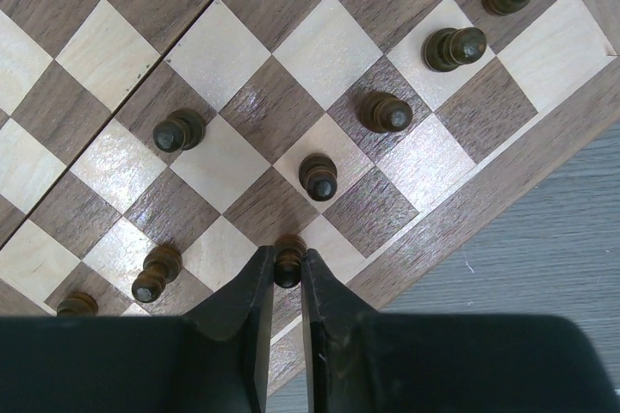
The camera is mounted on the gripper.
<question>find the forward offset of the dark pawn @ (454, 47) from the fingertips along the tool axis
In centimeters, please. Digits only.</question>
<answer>3</answer>
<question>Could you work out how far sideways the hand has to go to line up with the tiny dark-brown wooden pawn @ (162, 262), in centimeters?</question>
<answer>left: 5</answer>
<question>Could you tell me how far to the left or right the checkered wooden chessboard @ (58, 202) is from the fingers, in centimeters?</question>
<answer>left: 10</answer>
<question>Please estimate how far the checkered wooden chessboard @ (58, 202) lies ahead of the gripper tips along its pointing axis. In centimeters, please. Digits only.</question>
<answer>2</answer>
